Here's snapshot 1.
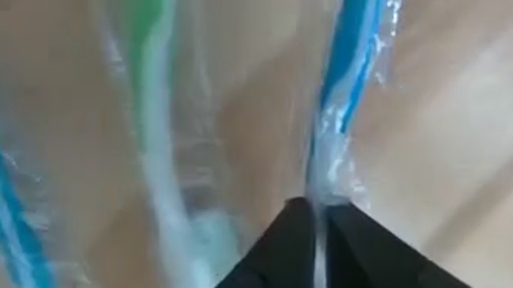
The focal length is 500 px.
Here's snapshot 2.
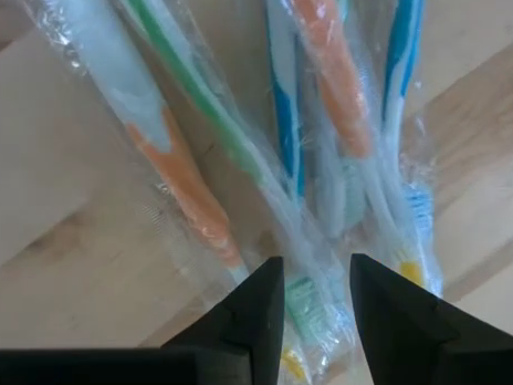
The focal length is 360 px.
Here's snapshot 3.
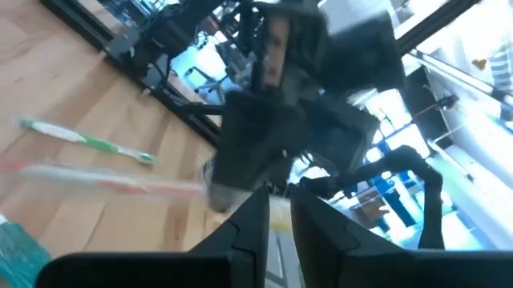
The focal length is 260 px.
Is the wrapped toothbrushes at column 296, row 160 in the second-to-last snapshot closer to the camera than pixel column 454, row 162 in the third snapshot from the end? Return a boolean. true
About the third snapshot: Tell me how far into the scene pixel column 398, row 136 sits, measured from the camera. 4519 millimeters
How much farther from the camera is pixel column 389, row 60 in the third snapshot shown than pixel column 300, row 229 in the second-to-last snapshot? 91 millimeters
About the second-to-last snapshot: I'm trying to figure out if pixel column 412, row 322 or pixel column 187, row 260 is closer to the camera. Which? pixel column 412, row 322
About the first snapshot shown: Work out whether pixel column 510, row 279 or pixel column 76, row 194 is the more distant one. pixel column 510, row 279
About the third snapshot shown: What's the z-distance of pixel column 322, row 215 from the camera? 77 millimeters
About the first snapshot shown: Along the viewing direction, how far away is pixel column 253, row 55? 110 millimeters
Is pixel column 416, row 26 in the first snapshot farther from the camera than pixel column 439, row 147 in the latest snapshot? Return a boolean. false
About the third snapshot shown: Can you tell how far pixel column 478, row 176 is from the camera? 4051 millimeters
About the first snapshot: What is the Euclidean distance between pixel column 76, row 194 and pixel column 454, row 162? 109 millimeters
